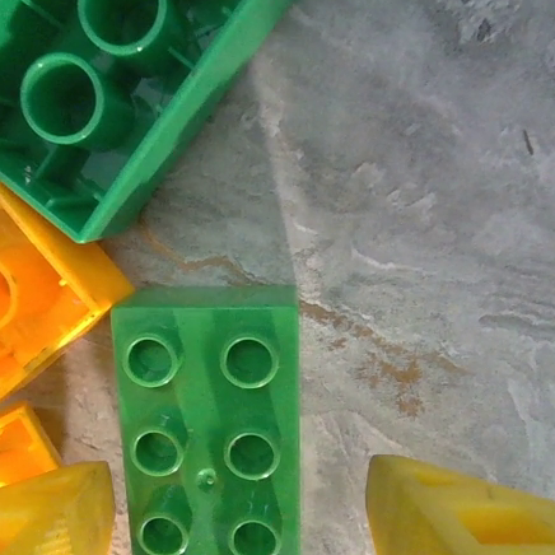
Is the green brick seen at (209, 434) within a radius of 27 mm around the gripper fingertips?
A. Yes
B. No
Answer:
A
